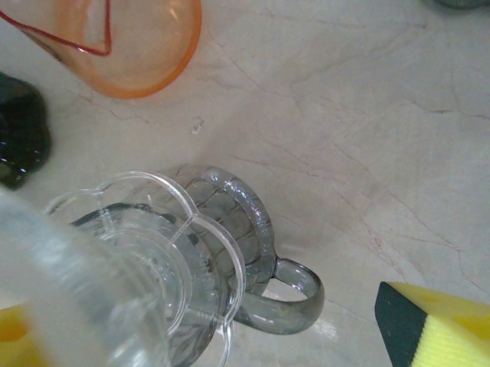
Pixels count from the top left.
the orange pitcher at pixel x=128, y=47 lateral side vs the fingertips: left
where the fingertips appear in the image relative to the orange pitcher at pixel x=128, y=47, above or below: below
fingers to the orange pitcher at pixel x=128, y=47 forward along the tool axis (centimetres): 17.5
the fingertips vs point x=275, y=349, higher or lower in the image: higher
